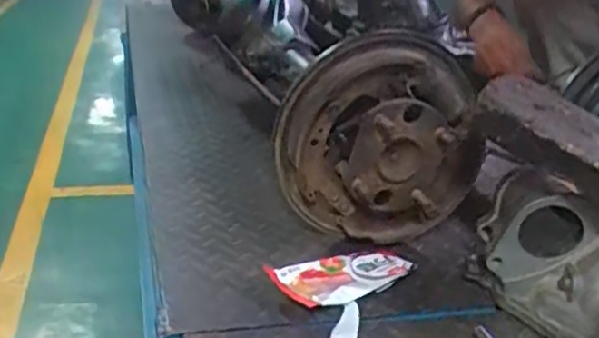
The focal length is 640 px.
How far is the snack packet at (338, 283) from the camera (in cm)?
72.3
